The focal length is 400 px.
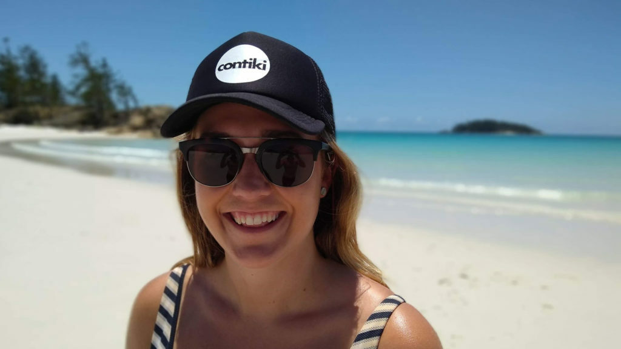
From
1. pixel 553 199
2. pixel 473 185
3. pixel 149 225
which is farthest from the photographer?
pixel 473 185

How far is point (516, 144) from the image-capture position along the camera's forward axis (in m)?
49.8

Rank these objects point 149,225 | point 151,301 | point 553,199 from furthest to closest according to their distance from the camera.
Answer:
point 553,199, point 149,225, point 151,301

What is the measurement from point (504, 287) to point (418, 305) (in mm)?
1207

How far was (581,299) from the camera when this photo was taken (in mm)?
4578

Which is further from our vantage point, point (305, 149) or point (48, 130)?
point (48, 130)

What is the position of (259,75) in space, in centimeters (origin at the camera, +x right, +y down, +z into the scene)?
(-17, -34, 137)

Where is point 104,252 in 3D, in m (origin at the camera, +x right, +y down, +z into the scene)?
(-2.92, 1.10, 5.70)

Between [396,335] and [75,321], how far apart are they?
370 centimetres

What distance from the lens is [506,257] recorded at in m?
5.86

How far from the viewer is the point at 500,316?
4227 mm

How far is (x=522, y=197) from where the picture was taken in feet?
36.2

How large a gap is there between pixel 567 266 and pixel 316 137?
544cm

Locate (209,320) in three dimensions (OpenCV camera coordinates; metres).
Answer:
(-0.43, 0.62, 1.71)

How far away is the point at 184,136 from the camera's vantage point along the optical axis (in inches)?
67.9

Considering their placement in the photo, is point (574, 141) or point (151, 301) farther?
point (574, 141)

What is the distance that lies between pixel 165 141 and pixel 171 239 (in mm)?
42505

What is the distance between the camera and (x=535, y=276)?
515 cm

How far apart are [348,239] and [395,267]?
3.97 meters

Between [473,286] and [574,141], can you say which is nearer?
[473,286]

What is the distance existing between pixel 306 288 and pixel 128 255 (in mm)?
4790

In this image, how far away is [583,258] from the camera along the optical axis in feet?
19.2

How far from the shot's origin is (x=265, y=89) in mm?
1355
